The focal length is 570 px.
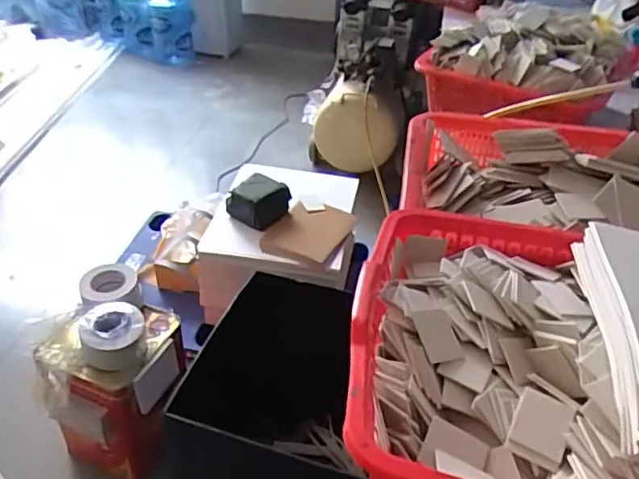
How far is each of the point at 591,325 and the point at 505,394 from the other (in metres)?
0.119

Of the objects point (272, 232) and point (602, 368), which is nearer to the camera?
point (602, 368)

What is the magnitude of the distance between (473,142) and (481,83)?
208mm

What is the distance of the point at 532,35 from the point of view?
3.792 ft

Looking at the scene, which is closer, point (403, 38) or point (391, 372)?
point (391, 372)

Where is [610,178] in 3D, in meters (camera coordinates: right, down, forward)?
(0.421, -0.088, 0.848)

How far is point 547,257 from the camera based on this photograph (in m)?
0.676

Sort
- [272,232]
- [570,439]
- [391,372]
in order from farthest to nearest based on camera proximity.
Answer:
[272,232] → [391,372] → [570,439]

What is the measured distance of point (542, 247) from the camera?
2.202ft

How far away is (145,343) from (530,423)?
2.964ft

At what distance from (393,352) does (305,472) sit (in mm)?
940

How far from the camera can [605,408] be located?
1.549 ft

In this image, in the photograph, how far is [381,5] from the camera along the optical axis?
223.8 centimetres

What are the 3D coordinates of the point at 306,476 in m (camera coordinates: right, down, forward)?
(-0.032, 0.587, 1.422)

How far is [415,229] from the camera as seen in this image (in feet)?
2.233

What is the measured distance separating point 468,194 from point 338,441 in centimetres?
60.3

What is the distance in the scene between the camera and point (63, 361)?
1176mm

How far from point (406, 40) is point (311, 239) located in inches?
44.49

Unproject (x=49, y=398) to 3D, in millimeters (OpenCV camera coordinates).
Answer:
(-559, 329, 1167)

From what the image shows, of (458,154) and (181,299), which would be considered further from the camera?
(181,299)

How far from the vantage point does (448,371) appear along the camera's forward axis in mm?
546

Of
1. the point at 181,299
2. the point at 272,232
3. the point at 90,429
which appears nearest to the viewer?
the point at 90,429

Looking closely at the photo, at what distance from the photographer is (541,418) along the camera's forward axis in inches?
19.86
